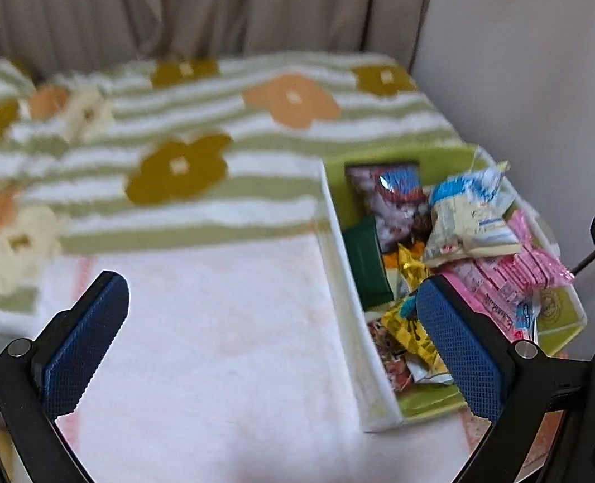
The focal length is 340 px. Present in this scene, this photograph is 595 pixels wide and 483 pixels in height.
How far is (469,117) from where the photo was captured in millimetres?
1058

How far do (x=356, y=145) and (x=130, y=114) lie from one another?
717 millimetres

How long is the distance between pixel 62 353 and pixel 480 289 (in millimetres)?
359

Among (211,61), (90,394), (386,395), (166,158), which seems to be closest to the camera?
(386,395)

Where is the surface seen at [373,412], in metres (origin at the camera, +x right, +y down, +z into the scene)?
(0.074, 0.170, 0.301)

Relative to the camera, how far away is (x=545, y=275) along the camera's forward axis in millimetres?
280

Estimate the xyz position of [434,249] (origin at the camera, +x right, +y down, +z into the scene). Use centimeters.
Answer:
(14.4, 1.2, 34.3)

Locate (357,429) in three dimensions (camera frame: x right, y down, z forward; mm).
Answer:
(68, 213, 339)

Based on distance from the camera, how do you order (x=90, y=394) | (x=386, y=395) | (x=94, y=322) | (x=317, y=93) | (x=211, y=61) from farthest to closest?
(x=211, y=61), (x=317, y=93), (x=90, y=394), (x=386, y=395), (x=94, y=322)

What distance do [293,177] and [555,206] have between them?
72.9 centimetres

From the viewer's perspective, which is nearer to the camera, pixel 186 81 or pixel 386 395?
pixel 386 395

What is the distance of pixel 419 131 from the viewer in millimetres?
943

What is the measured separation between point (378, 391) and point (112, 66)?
4.989 feet

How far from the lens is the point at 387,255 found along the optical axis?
0.371 meters

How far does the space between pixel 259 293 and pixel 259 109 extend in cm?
63.4

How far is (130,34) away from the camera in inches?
42.92

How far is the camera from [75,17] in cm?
94.4

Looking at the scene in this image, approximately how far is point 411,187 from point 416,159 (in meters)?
0.082

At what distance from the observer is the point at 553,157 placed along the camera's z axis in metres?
0.725

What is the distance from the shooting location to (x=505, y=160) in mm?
927

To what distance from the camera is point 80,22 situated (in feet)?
3.184

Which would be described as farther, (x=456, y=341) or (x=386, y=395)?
(x=386, y=395)

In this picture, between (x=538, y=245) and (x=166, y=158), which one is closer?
(x=538, y=245)
